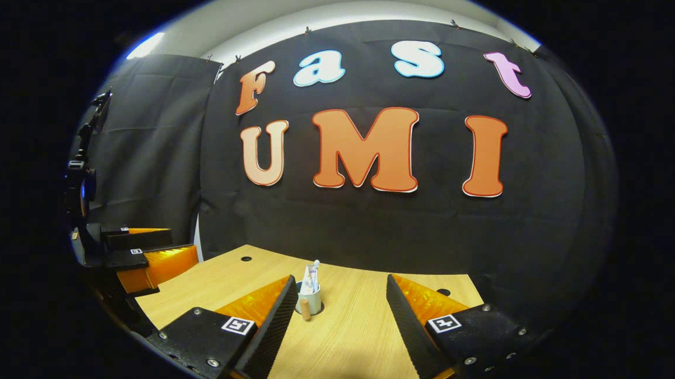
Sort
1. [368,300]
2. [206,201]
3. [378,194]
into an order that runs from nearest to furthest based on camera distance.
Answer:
[368,300]
[378,194]
[206,201]

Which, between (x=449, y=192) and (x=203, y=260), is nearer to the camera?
(x=449, y=192)

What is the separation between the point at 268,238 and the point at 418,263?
25.58 inches

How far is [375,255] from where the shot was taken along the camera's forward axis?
636mm

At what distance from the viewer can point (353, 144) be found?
1.989ft

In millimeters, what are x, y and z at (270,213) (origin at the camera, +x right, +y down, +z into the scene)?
(-289, 115, 763)

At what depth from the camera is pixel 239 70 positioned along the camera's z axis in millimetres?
757

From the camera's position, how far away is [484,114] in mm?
438

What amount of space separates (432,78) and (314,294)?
33.56 inches

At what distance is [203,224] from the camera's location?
72.6cm

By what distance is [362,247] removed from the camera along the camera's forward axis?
648mm

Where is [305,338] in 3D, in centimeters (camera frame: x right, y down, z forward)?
(-8.0, 40.6, 30.6)

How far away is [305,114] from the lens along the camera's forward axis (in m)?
0.666

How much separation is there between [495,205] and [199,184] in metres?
1.273

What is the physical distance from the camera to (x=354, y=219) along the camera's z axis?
64.2 cm

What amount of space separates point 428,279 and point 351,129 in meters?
0.671

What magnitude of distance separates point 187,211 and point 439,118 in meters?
1.120

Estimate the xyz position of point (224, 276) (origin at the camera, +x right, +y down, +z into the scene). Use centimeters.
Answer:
(-43.6, 37.2, 54.2)

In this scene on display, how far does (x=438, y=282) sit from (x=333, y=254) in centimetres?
42.8

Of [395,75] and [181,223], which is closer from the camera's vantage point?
[395,75]

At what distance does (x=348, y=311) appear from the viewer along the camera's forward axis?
1.382 ft

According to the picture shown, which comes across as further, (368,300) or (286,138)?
(286,138)

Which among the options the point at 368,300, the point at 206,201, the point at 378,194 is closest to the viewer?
the point at 368,300
